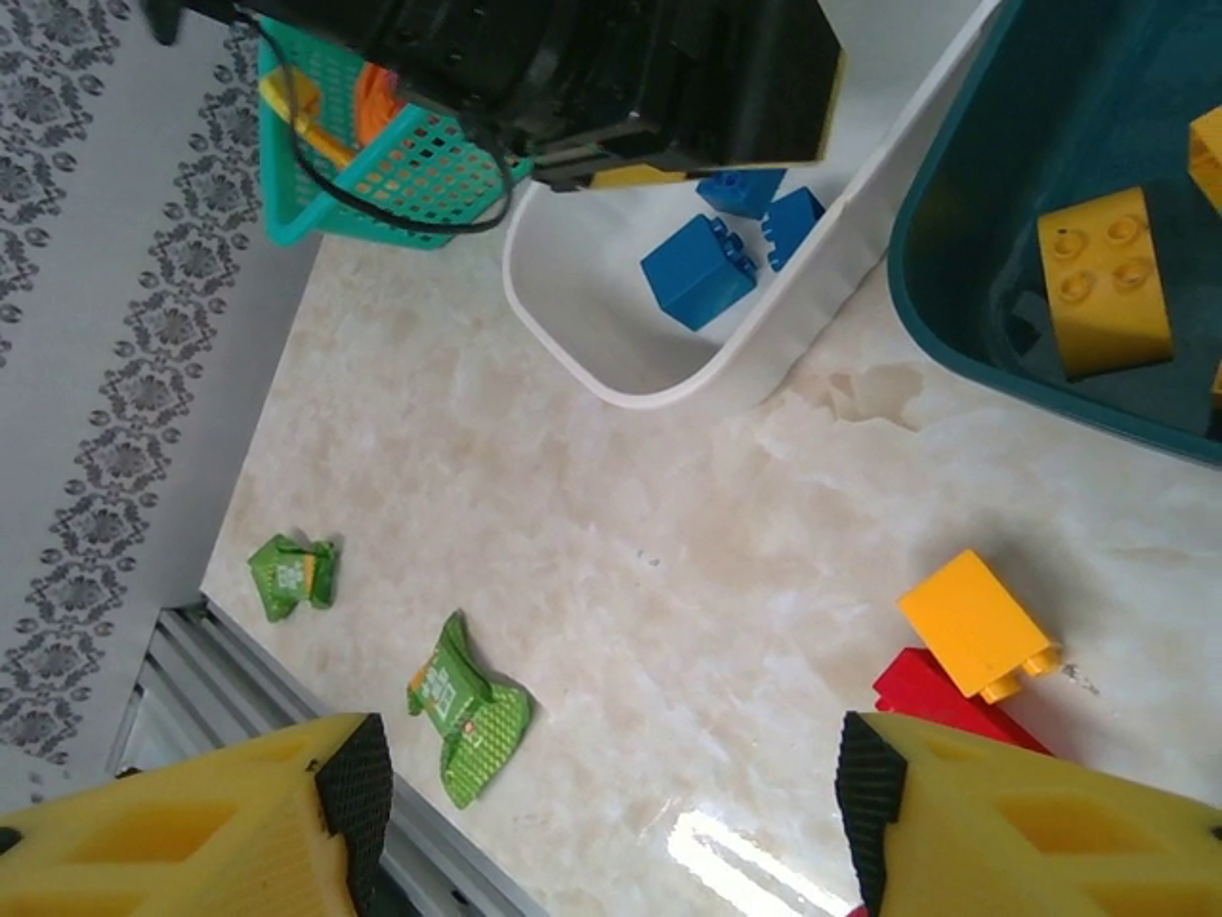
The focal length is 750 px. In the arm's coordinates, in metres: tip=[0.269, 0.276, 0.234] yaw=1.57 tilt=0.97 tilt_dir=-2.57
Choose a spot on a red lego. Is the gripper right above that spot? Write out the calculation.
Red lego: pixel (913, 686)
Going straight down, the gripper lands at: (992, 722)
Offset right in the image ~ -0.021 m
Offset up in the image ~ 0.012 m
Image right, in the arm's axes = (cos(yaw), sin(yaw)) = (cos(1.57), sin(1.57)) = (0.001, 1.000)
Image up, in the arm's axes = (-sin(yaw), cos(yaw)) = (-1.000, 0.001)
Move = offset right * image right + offset up * image up = -0.021 * (0.001, 1.000) + 0.012 * (-1.000, 0.001) = (-0.012, -0.021) m
Goal = tip + move = (0.269, 0.276) + (-0.012, -0.021) = (0.257, 0.255) m
Distance to move = sqrt((-0.012)**2 + (-0.021)**2) = 0.024 m
Lined up (within 0.02 m)? 0.024 >= 0.02, so no
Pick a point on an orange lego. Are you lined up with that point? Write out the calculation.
Orange lego: pixel (965, 616)
Going straight down, the gripper lands at: (992, 722)
Offset right in the image ~ -0.001 m
Offset up in the image ~ 0.034 m
Image right, in the arm's axes = (cos(yaw), sin(yaw)) = (cos(1.57), sin(1.57)) = (0.001, 1.000)
Image up, in the arm's axes = (-sin(yaw), cos(yaw)) = (-1.000, 0.001)
Move = offset right * image right + offset up * image up = -0.001 * (0.001, 1.000) + 0.034 * (-1.000, 0.001) = (-0.034, -0.001) m
Goal = tip + move = (0.269, 0.276) + (-0.034, -0.001) = (0.235, 0.275) m
Distance to move = sqrt((-0.034)**2 + (-0.001)**2) = 0.034 m
Lined up (within 0.02 m)? 0.034 >= 0.02, so no
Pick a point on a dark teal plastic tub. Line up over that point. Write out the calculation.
Dark teal plastic tub: pixel (1083, 94)
Going straight down, the gripper lands at: (992, 722)
Offset right in the image ~ 0.064 m
Offset up in the image ~ 0.226 m
Image right, in the arm's axes = (cos(yaw), sin(yaw)) = (cos(1.57), sin(1.57)) = (0.001, 1.000)
Image up, in the arm's axes = (-sin(yaw), cos(yaw)) = (-1.000, 0.001)
Move = offset right * image right + offset up * image up = 0.064 * (0.001, 1.000) + 0.226 * (-1.000, 0.001) = (-0.226, 0.064) m
Goal = tip + move = (0.269, 0.276) + (-0.226, 0.064) = (0.043, 0.340) m
Distance to move = sqrt((-0.226)**2 + 0.064**2) = 0.235 m
Lined up already (within 0.02 m)? 0.235 >= 0.02, so no
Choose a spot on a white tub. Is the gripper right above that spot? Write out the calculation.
White tub: pixel (575, 249)
Going straight down, the gripper lands at: (992, 722)
Offset right in the image ~ -0.168 m
Offset up in the image ~ 0.241 m
Image right, in the arm's axes = (cos(yaw), sin(yaw)) = (cos(1.57), sin(1.57)) = (0.001, 1.000)
Image up, in the arm's axes = (-sin(yaw), cos(yaw)) = (-1.000, 0.001)
Move = offset right * image right + offset up * image up = -0.168 * (0.001, 1.000) + 0.241 * (-1.000, 0.001) = (-0.241, -0.168) m
Goal = tip + move = (0.269, 0.276) + (-0.241, -0.168) = (0.028, 0.108) m
Distance to move = sqrt((-0.241)**2 + (-0.168)**2) = 0.294 m
Lined up (within 0.02 m)? 0.294 >= 0.02, so no
